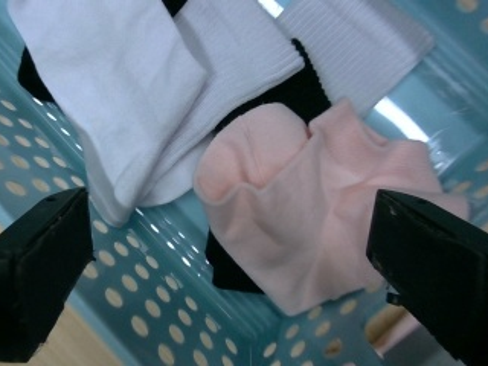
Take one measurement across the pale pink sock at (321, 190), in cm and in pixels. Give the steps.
Physical size: about 9.2 cm
Opposite edges: (232, 257), (389, 141)
Apparent size = sqrt((389 - 232)^2 + (257 - 141)^2) = 195 px
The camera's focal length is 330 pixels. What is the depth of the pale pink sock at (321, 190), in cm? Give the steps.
Distance = focal length * physical size / apparent size = 330 * 9.2 / 195 = 15.6 cm
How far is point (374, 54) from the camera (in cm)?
16.9
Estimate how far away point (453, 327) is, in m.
0.065
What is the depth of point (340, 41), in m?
0.171
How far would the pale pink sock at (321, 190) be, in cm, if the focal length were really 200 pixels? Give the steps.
Distance = focal length * physical size / apparent size = 200 * 9.2 / 195 = 9.4 cm
